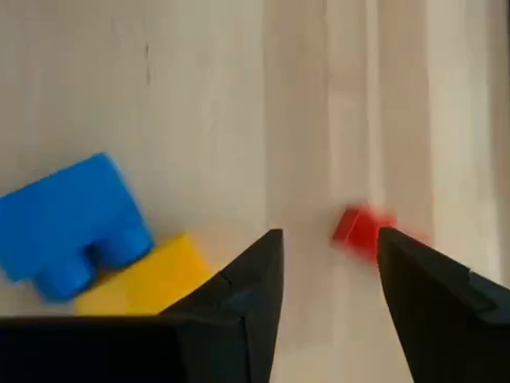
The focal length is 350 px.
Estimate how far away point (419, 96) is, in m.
0.279
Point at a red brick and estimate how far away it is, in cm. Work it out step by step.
Pixel: (362, 230)
Edges: (352, 251), (375, 209)
Size in pixels = sqrt((375 - 352)^2 + (251 - 209)^2) = 48 px
True size ≈ 3.6 cm
Depth = focal length * true size / size in pixels = 350 * 3.6 / 48 = 26.2 cm
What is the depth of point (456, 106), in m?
0.291
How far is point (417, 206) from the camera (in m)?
0.275
